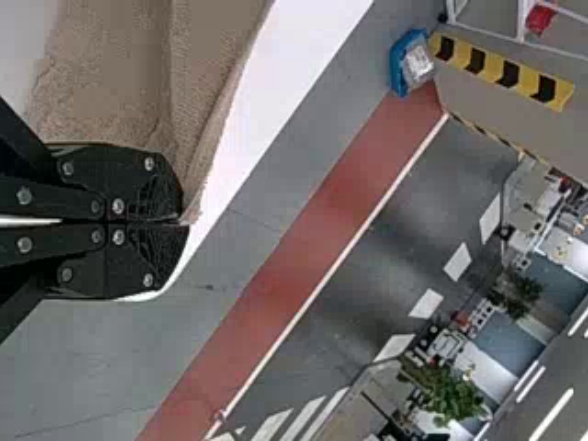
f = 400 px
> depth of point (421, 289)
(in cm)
roughly 593.9 centimeters
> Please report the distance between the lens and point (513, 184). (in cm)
roughly 620.0 centimeters
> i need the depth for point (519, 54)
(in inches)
roughly 74.8 inches
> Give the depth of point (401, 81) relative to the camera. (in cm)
roughly 210.7 centimeters
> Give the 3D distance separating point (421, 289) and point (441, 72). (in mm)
roughly 4195 millimeters
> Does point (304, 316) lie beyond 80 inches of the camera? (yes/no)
yes
